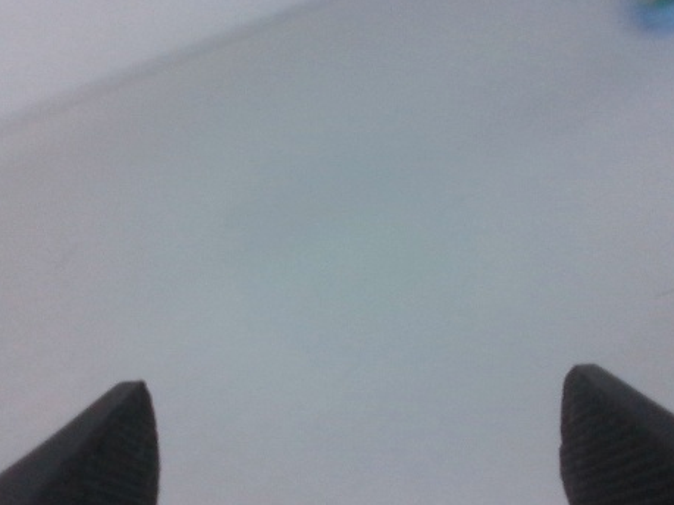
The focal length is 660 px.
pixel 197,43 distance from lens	54.2 cm
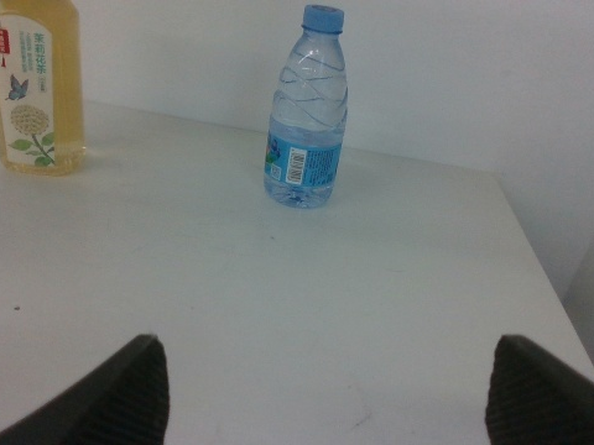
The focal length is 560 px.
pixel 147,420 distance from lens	10.4 cm
